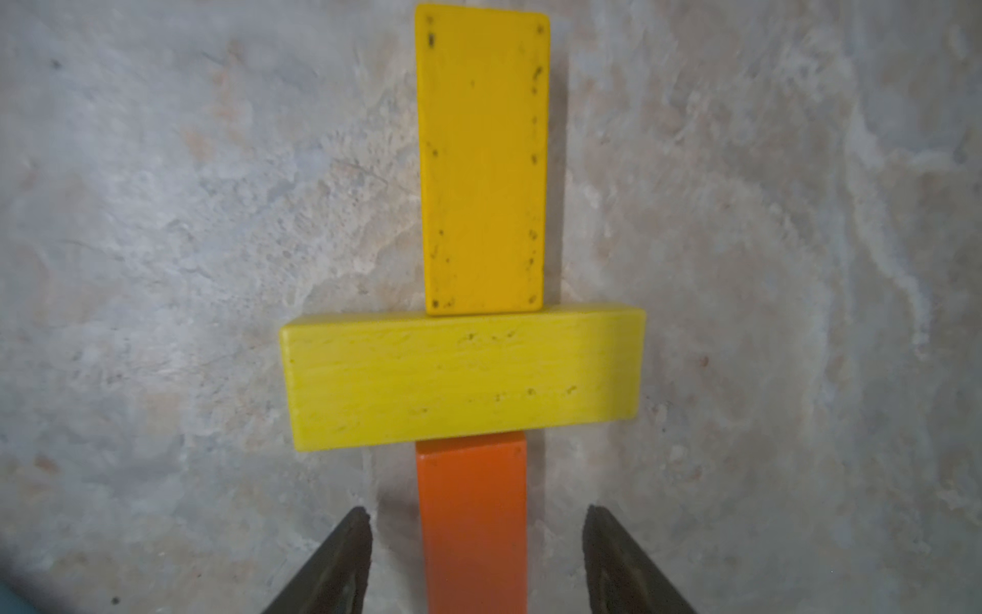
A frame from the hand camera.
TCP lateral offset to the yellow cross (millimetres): 4 left
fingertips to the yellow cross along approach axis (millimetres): 8
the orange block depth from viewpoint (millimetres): 93
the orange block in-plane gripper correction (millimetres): 2 left, 5 up
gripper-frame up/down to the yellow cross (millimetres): 40 up
